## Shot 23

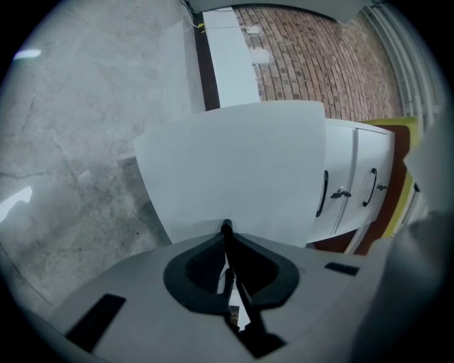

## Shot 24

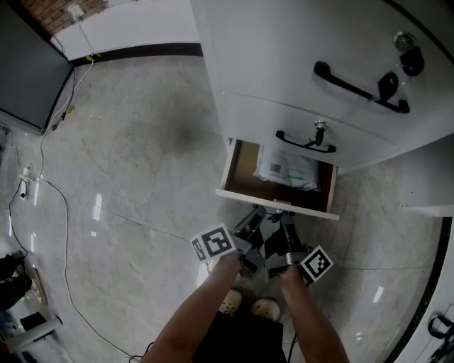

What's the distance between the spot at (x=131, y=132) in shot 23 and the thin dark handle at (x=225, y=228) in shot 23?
Roughly 23.6 cm.
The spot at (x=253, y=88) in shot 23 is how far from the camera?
Roughly 55.6 cm.
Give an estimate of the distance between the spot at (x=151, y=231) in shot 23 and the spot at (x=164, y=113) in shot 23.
Roughly 30.2 cm.
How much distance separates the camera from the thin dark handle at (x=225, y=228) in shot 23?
Depth: 10.8 cm.
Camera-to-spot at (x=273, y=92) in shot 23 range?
That's 55.2 cm.
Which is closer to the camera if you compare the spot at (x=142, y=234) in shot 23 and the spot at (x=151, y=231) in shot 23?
The spot at (x=142, y=234) in shot 23 is nearer.
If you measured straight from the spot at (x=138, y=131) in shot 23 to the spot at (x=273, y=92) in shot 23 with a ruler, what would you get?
I get 78.6 cm.
